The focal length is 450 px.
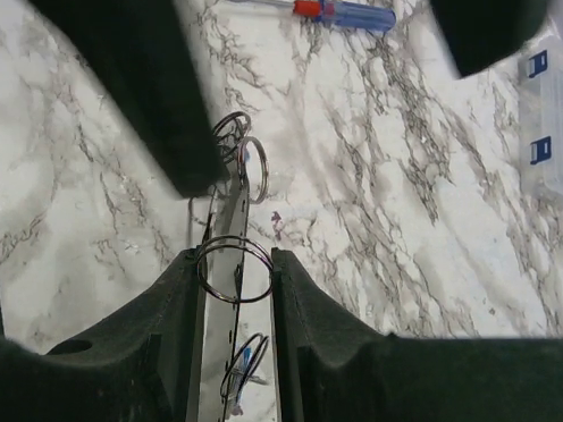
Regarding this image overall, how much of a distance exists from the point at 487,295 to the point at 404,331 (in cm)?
11.1

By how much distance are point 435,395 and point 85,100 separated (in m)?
0.357

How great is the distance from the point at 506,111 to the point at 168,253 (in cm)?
43.8

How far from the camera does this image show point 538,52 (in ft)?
1.770

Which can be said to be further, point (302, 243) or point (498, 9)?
point (302, 243)

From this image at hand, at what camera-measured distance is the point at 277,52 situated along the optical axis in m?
0.420

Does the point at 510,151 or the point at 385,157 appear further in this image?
the point at 510,151

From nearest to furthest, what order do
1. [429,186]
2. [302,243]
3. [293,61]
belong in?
[302,243] → [293,61] → [429,186]

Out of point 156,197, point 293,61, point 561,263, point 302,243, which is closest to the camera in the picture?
point 156,197

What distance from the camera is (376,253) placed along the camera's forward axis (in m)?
0.410

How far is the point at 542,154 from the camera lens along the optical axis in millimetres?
491

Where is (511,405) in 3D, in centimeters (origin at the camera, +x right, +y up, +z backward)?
(1.5, -1.3, -3.1)

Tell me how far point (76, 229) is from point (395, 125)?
1.044 feet

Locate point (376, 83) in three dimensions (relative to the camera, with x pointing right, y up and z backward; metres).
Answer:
(0.098, 0.132, -0.462)

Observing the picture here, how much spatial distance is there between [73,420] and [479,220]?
485 mm

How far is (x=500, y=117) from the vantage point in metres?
0.532

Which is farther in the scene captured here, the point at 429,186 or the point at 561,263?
the point at 561,263

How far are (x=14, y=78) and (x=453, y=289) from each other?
420 mm

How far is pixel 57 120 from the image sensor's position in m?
0.321

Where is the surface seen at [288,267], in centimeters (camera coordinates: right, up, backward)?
(0.2, -1.6, -12.6)

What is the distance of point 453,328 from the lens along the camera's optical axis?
16.73 inches

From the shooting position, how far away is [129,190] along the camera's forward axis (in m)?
0.331

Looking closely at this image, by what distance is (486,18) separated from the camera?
71mm
